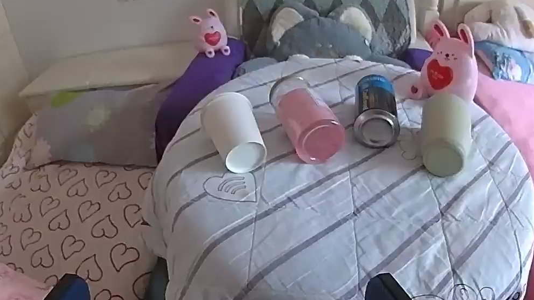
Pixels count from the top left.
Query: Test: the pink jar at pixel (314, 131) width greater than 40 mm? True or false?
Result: true
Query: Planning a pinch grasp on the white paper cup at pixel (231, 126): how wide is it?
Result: 5.9 cm
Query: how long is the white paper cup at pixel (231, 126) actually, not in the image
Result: 10.7 cm
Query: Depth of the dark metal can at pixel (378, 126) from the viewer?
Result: 40.3 cm
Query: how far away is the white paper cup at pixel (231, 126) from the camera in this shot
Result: 40.2 cm
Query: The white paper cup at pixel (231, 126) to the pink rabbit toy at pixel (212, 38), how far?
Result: 77.5 cm
